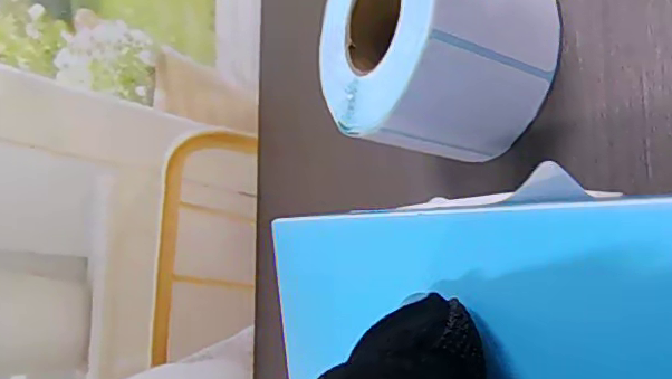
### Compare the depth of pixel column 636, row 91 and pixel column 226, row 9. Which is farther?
pixel column 226, row 9

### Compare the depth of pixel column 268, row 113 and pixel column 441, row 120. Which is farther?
pixel column 268, row 113

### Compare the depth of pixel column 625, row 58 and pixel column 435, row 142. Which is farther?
pixel column 435, row 142

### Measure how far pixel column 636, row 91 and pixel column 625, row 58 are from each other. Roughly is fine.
about 12 millimetres

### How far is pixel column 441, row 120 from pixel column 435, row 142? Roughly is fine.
about 13 millimetres

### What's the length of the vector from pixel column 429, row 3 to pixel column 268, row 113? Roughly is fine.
about 263 millimetres

